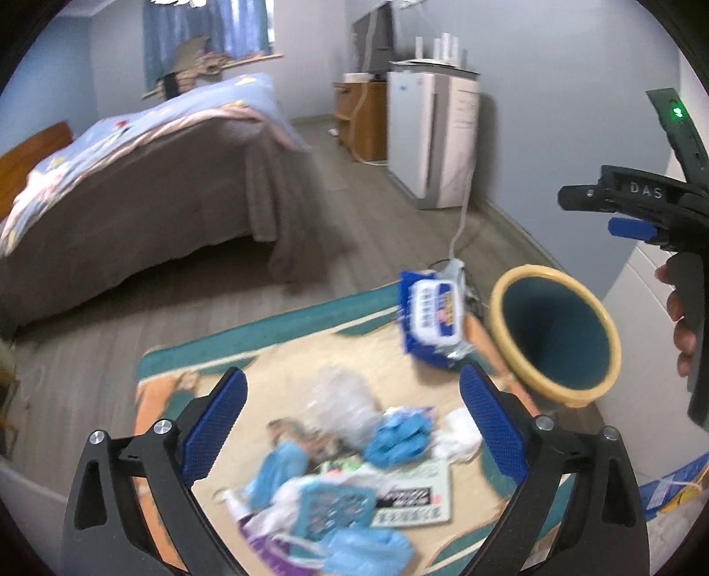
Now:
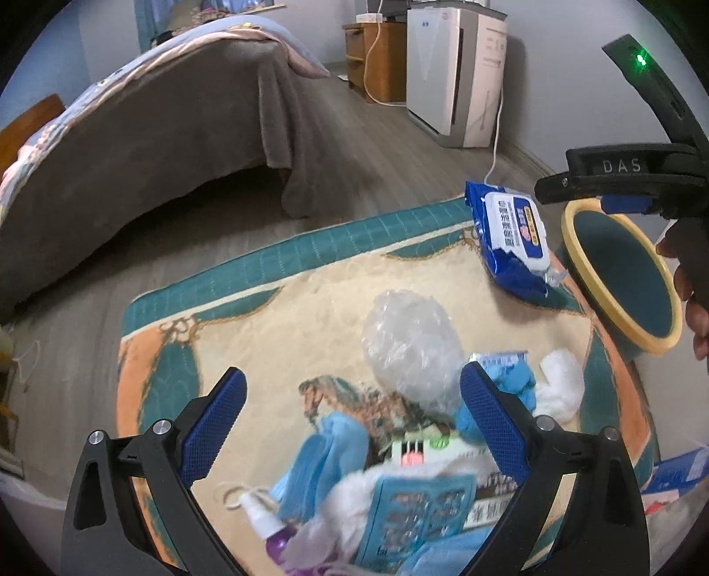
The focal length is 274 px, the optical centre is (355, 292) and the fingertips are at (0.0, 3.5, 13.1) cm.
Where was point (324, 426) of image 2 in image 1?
[279, 447]
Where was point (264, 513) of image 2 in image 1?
[239, 504]
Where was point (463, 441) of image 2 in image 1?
[369, 465]
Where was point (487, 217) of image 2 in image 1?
[410, 304]
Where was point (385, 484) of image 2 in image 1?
[310, 484]
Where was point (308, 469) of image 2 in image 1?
[267, 475]
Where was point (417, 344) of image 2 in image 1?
[343, 400]
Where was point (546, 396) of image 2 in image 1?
[446, 441]
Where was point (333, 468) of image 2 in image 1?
[281, 474]
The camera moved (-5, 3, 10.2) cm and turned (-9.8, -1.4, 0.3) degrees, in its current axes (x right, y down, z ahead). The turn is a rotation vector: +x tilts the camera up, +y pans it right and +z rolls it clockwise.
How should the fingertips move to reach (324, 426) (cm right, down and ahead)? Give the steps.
In image 1: (279, 447)
Lens distortion: too large to triangulate
Estimated depth ≈ 15.1 cm
Right of the camera ≈ -1.9 cm
Down from the camera ≈ 8.1 cm
Offset = (right, down, depth) - fingertips = (-1.9, 8.1, 15.1) - (0.0, 3.5, 13.1) = (-1.9, 4.6, 2.0) cm
Between the fingers? no
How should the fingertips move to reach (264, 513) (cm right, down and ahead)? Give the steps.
In image 1: (239, 504)
Lens distortion: too large to triangulate
Estimated depth ≈ 13.3 cm
Right of the camera ≈ -6.2 cm
Down from the camera ≈ 15.1 cm
Offset = (right, down, depth) - fingertips = (-6.2, 15.1, 13.3) - (0.0, 3.5, 13.1) = (-6.2, 11.6, 0.2) cm
Between the fingers? no
